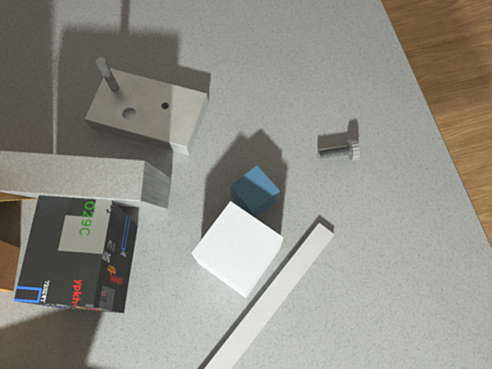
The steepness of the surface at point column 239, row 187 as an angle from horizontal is 0 degrees.
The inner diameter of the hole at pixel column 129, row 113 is 0.5 in.
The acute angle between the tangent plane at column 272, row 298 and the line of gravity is 90 degrees.
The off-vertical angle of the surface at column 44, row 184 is 78 degrees.
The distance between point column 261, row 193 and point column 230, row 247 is 2.2 in.
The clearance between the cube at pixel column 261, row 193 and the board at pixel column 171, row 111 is 2.2 in.
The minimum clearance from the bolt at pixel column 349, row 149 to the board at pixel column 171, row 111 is 4.3 in.
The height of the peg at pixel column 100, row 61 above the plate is 1.7 in.
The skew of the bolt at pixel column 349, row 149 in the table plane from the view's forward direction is 83 degrees.
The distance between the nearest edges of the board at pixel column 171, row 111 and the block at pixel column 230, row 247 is 2.8 in.
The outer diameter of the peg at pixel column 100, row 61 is 0.3 in.
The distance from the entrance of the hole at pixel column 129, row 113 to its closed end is 0.2 in.
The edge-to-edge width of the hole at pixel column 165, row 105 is 0.3 in.
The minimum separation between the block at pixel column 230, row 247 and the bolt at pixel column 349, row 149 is 3.4 in.
